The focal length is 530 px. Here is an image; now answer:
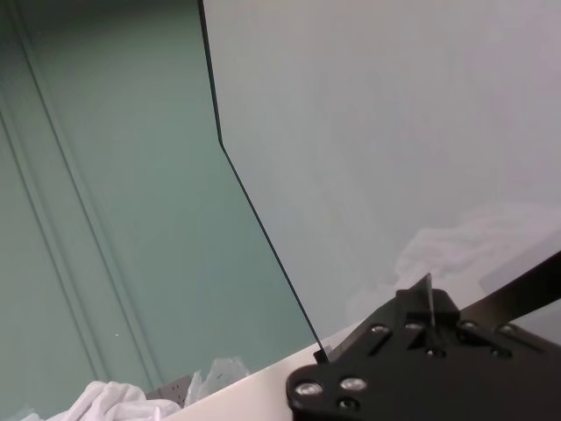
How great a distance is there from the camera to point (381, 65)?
0.271m

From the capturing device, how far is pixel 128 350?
1414mm

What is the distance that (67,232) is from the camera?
149.9 cm

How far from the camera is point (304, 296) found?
2.487ft

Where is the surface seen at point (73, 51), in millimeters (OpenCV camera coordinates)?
(-677, -523, 1684)

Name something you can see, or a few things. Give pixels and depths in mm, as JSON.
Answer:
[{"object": "poster", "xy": [377, 132], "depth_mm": 306}]

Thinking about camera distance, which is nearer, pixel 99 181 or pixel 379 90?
pixel 379 90

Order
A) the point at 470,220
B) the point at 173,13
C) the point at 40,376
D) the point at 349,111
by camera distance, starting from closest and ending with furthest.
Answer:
the point at 470,220
the point at 349,111
the point at 40,376
the point at 173,13

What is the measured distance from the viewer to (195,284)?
148.6 cm

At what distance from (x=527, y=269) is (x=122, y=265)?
1382mm

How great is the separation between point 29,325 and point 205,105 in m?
0.806

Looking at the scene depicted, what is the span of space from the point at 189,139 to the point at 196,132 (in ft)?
0.099

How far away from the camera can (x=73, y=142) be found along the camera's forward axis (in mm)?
1587

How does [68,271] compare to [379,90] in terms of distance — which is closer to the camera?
[379,90]

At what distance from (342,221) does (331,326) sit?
0.821 feet

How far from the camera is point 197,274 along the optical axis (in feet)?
4.904

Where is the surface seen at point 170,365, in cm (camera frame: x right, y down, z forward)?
(-31.2, 39.0, 141.1)

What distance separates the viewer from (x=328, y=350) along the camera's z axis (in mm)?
754
